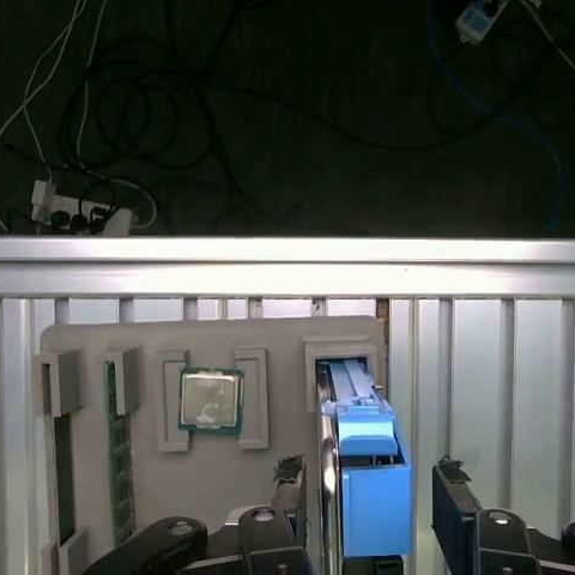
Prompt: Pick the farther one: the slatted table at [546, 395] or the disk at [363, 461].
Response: the slatted table

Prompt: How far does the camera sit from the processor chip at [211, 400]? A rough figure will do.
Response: 27cm

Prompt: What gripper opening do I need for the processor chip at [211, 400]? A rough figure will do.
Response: 4cm

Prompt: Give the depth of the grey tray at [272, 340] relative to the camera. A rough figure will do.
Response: 28cm

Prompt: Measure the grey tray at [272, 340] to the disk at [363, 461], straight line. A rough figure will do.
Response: 15cm

